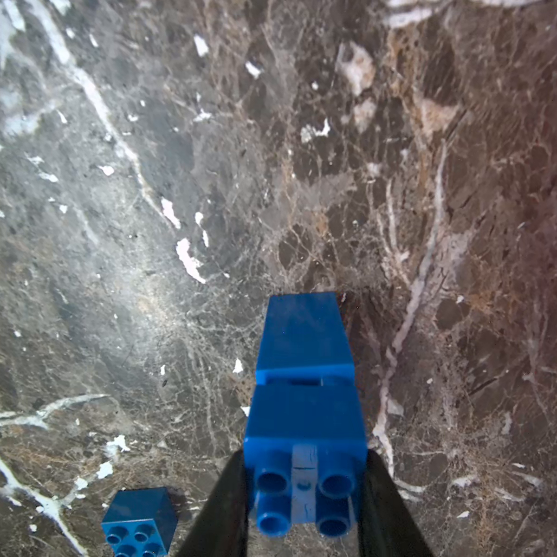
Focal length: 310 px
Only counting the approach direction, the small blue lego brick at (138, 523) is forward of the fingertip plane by 4.1 centimeters.
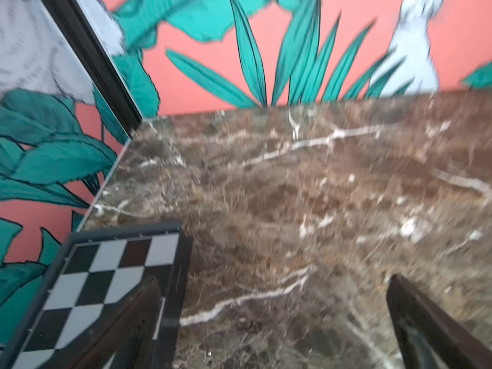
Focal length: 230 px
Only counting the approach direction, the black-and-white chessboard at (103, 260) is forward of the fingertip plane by 9.7 centimeters.
